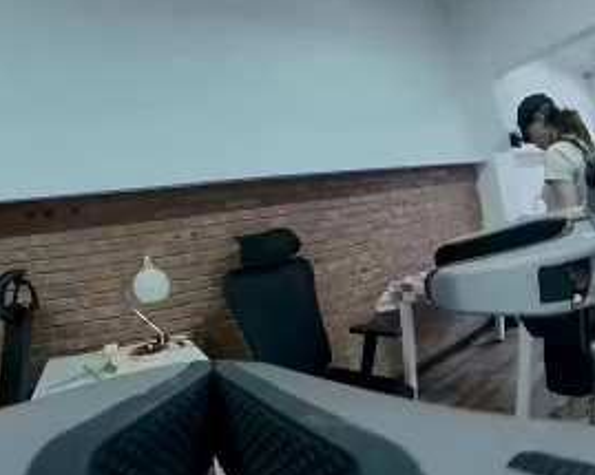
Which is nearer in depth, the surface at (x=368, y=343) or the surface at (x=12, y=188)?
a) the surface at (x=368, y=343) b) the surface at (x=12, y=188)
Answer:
b
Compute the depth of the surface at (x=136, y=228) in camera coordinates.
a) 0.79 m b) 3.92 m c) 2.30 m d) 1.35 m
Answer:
d
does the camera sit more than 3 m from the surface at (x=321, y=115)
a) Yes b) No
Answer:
b
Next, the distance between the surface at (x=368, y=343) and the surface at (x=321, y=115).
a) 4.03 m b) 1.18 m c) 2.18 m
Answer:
b
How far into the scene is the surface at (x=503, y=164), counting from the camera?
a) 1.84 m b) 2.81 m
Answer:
b
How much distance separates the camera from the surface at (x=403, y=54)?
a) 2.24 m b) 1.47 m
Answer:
a
